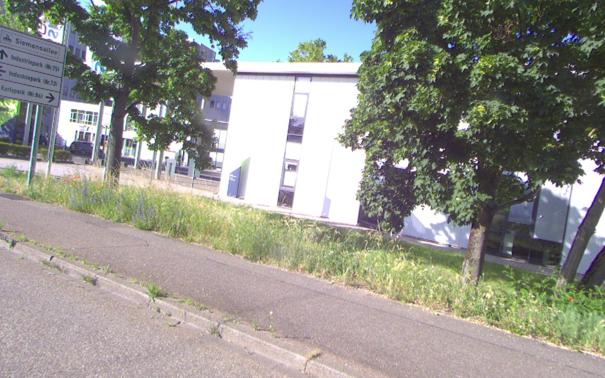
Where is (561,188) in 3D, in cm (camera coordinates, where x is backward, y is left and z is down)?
(-574, -351, -1)

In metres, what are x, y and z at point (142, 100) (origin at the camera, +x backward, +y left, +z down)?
(-15.79, 5.76, -3.08)

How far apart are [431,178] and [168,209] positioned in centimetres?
559

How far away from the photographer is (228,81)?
31.8 meters

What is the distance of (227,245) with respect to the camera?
25.8ft

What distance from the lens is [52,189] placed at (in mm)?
11990

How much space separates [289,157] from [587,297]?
63.5 ft

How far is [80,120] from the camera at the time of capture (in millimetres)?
80995

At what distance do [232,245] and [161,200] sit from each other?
275 cm

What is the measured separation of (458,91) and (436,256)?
11.4 m

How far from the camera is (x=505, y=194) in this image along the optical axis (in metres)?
10.5

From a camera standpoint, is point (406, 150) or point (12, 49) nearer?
point (406, 150)

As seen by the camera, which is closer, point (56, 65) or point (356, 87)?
point (356, 87)

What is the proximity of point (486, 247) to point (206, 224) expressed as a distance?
5820mm

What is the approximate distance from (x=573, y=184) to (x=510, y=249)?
15.7 m

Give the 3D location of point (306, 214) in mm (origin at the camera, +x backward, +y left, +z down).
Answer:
(-24872, -252, 1367)

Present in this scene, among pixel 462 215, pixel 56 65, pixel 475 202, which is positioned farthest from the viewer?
pixel 56 65

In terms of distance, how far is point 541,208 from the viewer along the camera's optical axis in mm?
18340

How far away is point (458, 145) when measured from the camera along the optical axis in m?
7.09

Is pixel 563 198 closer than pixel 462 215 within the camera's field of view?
No

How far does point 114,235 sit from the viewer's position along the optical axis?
310 inches

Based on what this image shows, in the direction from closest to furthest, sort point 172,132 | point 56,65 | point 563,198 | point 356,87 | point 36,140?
point 356,87 → point 56,65 → point 172,132 → point 563,198 → point 36,140

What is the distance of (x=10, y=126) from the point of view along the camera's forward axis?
154 ft
